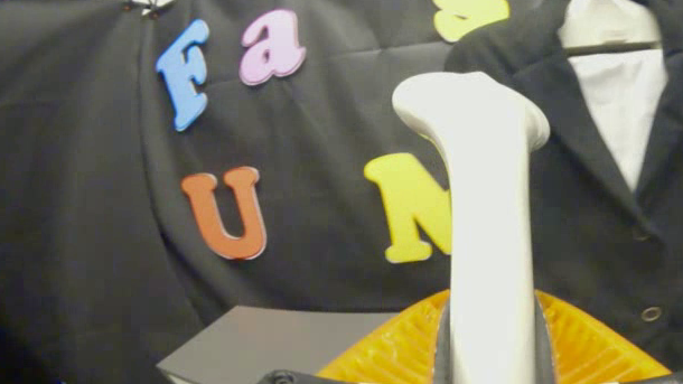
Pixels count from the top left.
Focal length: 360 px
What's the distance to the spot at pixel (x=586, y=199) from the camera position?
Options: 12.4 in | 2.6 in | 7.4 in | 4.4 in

12.4 in

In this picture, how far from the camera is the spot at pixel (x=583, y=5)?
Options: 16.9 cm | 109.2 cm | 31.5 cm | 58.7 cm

31.5 cm

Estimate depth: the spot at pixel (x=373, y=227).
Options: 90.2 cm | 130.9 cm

90.2 cm

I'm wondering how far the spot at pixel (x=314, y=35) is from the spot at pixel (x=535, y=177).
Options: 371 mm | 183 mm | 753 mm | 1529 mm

753 mm

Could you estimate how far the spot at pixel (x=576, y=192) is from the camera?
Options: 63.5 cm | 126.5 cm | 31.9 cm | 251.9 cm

31.9 cm

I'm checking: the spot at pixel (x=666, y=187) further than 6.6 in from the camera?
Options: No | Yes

Yes

